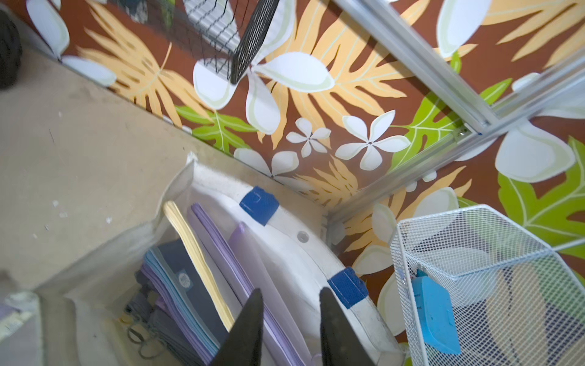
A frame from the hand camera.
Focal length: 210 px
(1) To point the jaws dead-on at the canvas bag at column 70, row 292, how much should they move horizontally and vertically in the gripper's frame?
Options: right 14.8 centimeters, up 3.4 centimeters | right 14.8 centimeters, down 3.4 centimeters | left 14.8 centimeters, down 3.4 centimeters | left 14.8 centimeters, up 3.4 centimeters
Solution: left 14.8 centimeters, down 3.4 centimeters
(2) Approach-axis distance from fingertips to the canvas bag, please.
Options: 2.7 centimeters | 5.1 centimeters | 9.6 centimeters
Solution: 2.7 centimeters
